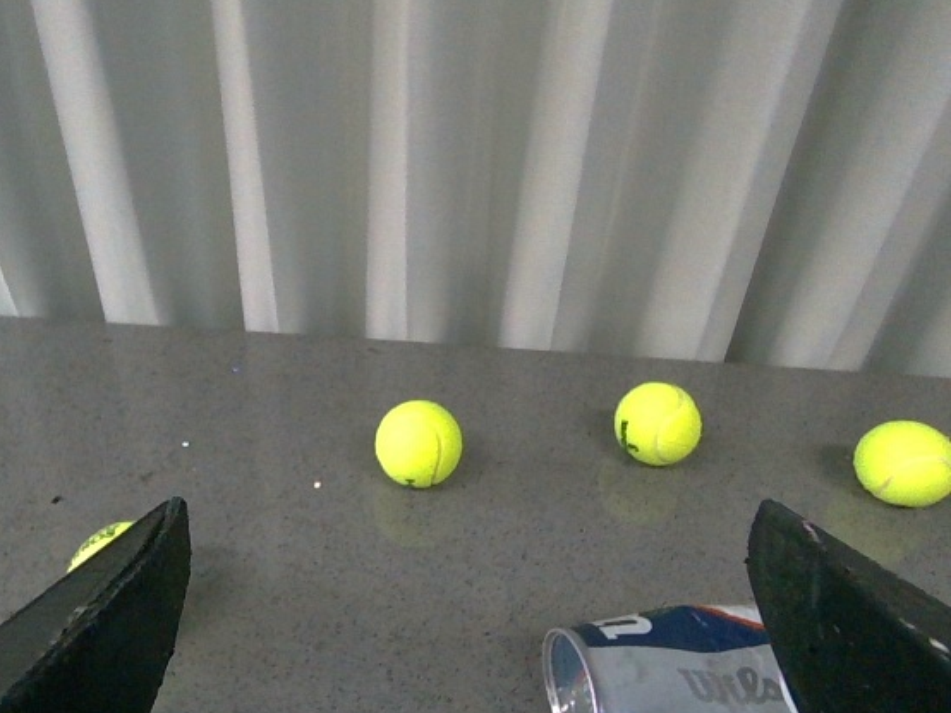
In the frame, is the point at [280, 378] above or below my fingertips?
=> Above
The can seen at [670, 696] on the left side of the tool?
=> No
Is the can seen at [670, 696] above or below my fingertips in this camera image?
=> Below
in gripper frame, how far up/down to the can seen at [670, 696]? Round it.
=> Down by 0.19m
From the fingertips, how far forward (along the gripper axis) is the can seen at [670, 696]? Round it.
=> 0.11m
